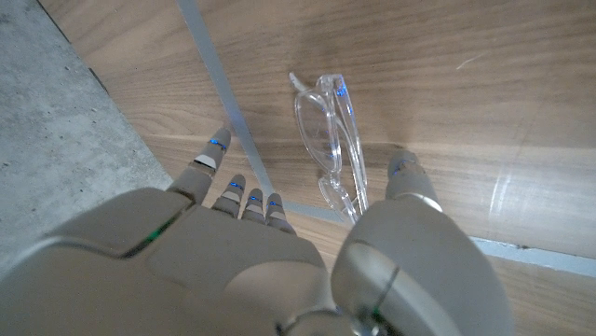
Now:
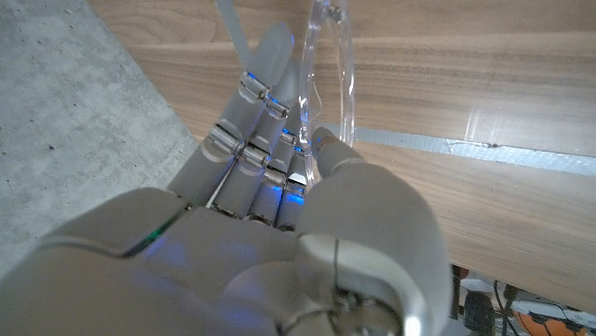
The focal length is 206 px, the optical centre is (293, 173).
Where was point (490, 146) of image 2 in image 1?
[519, 247]
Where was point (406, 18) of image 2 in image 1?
[407, 127]
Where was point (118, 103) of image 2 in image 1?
[125, 185]
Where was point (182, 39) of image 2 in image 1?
[192, 132]
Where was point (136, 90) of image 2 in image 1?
[144, 171]
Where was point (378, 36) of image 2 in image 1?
[380, 141]
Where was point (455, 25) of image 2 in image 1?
[459, 136]
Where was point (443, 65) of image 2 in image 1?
[451, 168]
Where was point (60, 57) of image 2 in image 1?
[77, 148]
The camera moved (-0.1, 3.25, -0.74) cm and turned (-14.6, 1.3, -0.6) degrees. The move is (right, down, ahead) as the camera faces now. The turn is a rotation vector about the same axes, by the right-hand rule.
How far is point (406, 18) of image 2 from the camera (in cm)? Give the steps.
Same point in image 1: (407, 127)
Lens distortion: small, but non-square pixels can throw off triangulation
Estimated depth ~ 13.4 cm
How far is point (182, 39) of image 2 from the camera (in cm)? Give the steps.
Same point in image 1: (192, 132)
Lens distortion: small, but non-square pixels can throw off triangulation
Estimated depth ~ 23.6 cm
